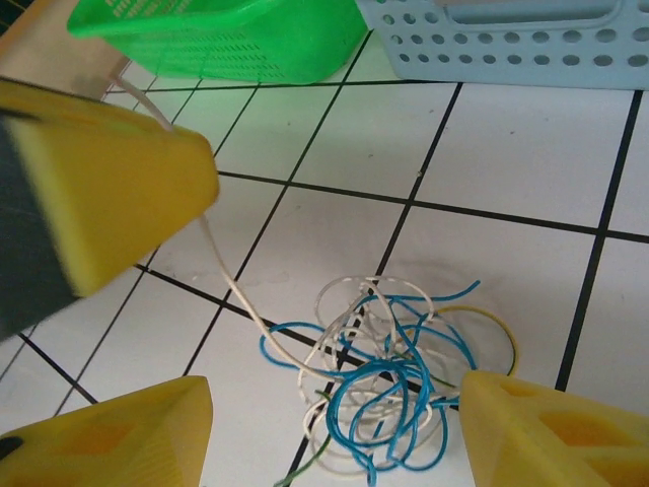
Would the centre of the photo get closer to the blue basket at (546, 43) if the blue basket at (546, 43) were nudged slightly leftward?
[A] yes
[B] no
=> [A]
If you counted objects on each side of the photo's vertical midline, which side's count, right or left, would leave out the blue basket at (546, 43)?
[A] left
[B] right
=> [A]
